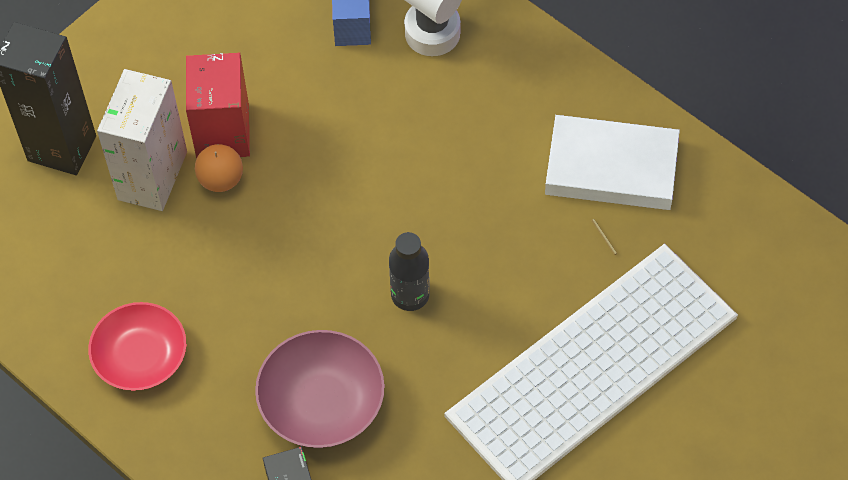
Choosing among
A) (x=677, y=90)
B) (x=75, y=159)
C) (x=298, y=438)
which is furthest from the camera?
(x=677, y=90)

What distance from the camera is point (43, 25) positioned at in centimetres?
334.5

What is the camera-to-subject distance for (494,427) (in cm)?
228.9

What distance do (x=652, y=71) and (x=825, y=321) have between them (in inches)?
39.20

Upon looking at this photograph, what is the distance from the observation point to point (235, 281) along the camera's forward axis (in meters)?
2.407

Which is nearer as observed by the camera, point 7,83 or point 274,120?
point 7,83

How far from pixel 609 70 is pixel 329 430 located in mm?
626

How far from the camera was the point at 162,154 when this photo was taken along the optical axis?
2.396 m

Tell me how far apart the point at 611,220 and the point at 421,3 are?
37.0cm

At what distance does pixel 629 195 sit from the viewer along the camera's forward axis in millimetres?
2432

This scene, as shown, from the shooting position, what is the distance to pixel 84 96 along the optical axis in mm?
2431

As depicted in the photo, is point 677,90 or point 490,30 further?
point 677,90

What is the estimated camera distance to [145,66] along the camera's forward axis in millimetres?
2566

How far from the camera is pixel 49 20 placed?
3350 mm

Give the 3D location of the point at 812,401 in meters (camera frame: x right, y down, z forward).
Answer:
(0.465, 0.193, 2.318)

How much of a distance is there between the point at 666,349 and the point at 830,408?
0.206m

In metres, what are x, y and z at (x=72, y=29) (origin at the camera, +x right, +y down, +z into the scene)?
(-0.471, -0.282, 2.596)
